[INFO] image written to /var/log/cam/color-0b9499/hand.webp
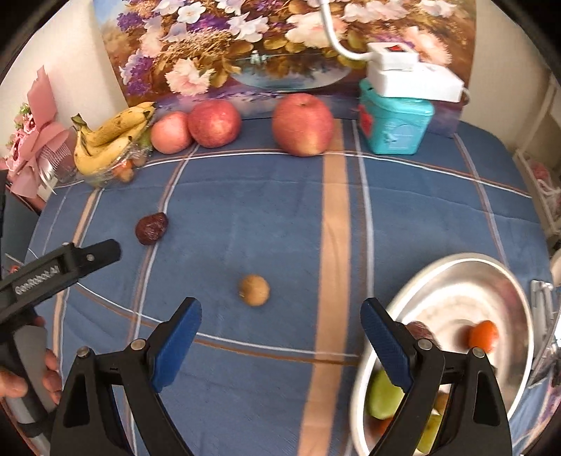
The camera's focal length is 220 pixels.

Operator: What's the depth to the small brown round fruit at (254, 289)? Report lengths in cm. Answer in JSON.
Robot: {"value_cm": 17.4}
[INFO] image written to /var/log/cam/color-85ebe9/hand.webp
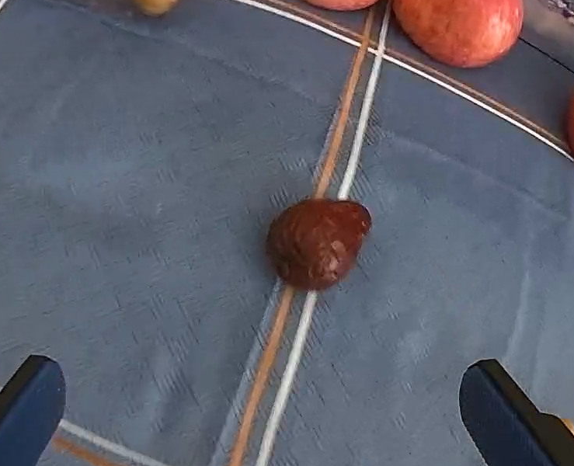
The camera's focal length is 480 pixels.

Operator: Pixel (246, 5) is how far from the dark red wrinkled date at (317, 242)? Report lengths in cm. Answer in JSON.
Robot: {"value_cm": 14.3}
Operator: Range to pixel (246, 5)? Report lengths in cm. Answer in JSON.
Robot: {"value_cm": 23.5}
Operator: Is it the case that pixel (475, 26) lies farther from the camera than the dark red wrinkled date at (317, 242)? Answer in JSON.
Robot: {"value": true}
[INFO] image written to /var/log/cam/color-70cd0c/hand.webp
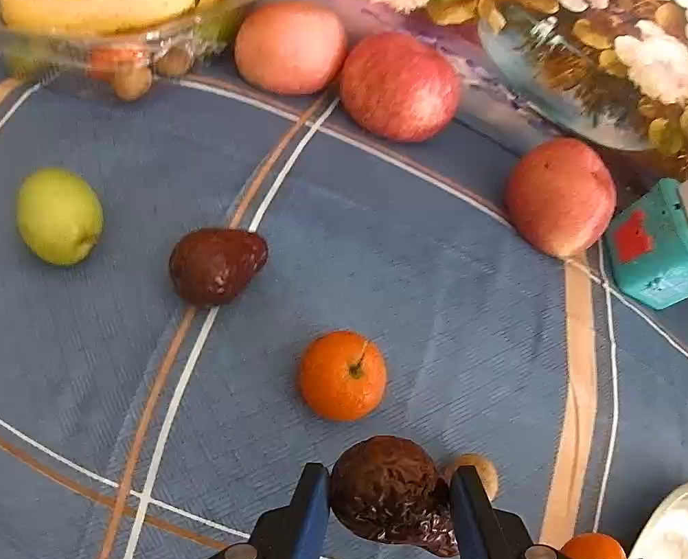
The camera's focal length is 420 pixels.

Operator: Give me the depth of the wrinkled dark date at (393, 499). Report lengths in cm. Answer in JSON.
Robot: {"value_cm": 10.8}
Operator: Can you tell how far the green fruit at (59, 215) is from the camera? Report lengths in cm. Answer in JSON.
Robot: {"value_cm": 15.2}
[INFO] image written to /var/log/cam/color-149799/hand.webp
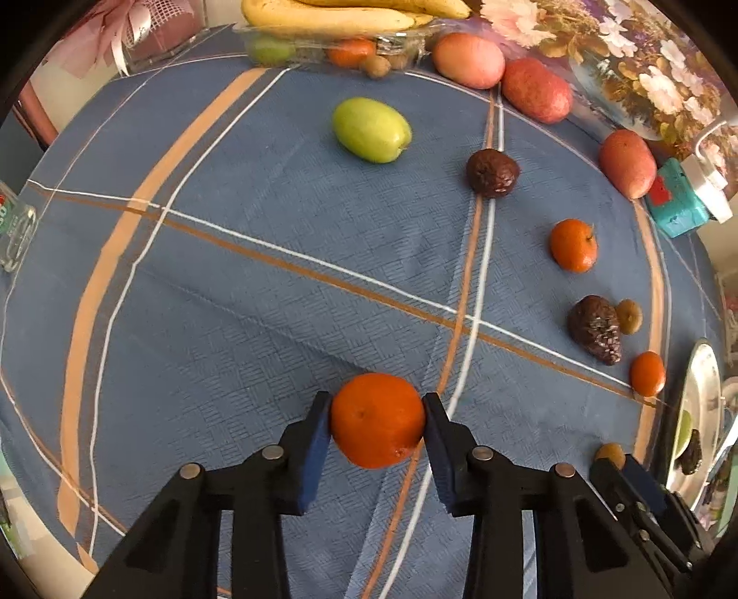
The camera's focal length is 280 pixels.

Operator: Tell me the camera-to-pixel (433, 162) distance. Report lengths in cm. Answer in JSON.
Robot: {"value_cm": 16.5}
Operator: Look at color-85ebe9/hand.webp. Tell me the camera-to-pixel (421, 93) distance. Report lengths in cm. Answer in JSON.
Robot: {"value_cm": 24.1}
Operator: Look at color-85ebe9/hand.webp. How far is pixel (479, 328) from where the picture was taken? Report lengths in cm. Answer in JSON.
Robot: {"value_cm": 20.4}
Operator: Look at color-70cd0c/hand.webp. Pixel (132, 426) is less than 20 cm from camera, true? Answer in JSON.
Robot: {"value": true}
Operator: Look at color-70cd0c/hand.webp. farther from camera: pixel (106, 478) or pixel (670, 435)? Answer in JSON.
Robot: {"value": "pixel (670, 435)"}
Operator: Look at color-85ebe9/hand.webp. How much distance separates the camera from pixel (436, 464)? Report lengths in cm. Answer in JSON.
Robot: {"value_cm": 18.1}
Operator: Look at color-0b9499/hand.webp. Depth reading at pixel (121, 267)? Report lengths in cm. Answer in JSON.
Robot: {"value_cm": 22.6}
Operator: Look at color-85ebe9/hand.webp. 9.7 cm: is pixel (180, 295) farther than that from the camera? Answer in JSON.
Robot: {"value": true}
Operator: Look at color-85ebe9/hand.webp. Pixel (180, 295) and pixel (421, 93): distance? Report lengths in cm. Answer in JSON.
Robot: {"value_cm": 16.2}
